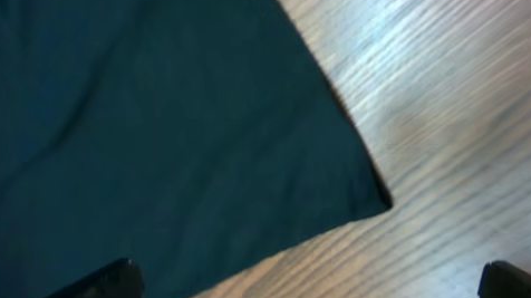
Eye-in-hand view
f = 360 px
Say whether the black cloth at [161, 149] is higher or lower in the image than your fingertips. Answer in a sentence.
The black cloth at [161, 149] is higher in the image.
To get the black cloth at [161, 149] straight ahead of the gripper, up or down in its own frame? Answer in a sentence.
Shift down.
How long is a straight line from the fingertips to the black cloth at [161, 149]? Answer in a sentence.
The gap is 27.6 centimetres.
